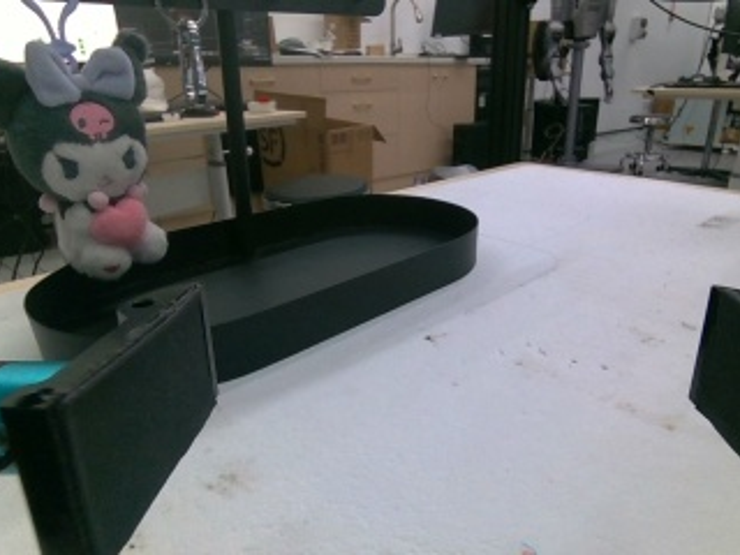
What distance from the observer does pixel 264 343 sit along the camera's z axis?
0.246 meters

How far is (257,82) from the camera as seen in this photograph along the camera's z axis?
254.4 centimetres

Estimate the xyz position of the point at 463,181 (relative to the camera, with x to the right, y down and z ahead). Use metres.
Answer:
(0.120, -0.122, 0.633)

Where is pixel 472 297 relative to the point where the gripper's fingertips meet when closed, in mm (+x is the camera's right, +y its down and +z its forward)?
(49, 5, 204)

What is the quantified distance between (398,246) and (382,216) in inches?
2.09

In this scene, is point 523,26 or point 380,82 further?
point 380,82

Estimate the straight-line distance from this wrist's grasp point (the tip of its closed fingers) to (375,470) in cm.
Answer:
9.7

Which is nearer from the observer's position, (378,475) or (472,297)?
(378,475)

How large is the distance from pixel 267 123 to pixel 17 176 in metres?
1.419

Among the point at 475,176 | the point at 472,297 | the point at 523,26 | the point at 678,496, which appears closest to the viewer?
the point at 678,496

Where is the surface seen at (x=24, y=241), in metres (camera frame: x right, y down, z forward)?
(-1.595, -0.166, 2.417)

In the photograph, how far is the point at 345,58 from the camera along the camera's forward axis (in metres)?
2.831

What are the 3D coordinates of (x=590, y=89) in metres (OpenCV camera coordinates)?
(1.876, -1.601, 4.125)

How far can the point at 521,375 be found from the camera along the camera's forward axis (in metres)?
0.234

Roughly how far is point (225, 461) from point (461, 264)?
0.203m

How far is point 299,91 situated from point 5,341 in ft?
8.640

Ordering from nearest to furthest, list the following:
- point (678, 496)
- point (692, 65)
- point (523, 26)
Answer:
point (678, 496) → point (523, 26) → point (692, 65)

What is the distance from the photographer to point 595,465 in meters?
0.180

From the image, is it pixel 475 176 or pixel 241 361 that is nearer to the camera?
pixel 241 361

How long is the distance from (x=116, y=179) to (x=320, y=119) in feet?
6.813

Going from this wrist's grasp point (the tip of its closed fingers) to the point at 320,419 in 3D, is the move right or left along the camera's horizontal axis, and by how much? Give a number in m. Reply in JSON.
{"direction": "left", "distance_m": 0.038}

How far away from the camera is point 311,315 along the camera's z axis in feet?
0.850

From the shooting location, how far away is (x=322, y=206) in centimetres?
43.4

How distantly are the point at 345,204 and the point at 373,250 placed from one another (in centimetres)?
6.7

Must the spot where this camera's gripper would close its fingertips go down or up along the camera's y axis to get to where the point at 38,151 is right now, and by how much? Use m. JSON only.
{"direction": "up", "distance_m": 0.069}

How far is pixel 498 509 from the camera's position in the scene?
16.5 centimetres

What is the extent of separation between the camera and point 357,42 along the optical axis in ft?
9.965
